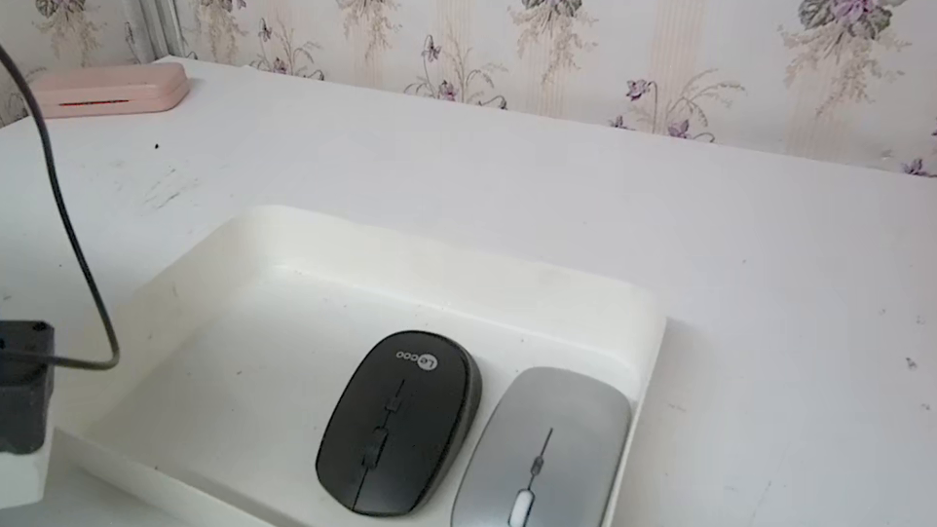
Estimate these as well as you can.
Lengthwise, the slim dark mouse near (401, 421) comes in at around 0.086 m.
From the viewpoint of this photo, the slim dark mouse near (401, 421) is 0.295 m away.
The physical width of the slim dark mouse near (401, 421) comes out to 0.056 m.
